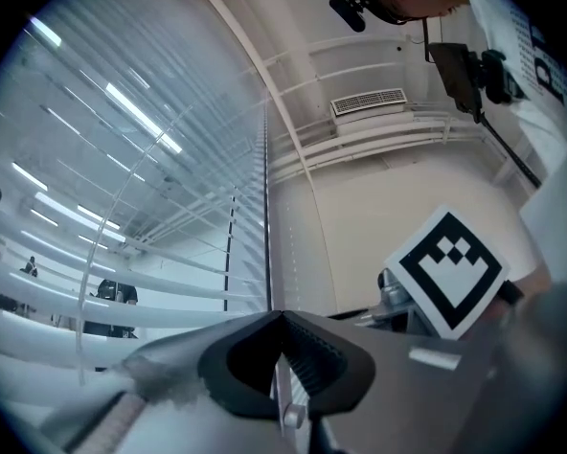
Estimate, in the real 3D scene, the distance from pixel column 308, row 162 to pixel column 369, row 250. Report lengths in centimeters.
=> 122.9cm
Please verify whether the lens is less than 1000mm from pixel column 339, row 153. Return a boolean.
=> false
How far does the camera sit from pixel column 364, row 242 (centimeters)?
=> 141.8cm
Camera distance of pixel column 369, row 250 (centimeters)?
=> 136.6cm
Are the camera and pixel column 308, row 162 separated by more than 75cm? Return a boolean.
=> true
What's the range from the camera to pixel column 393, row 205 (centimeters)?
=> 149.6cm
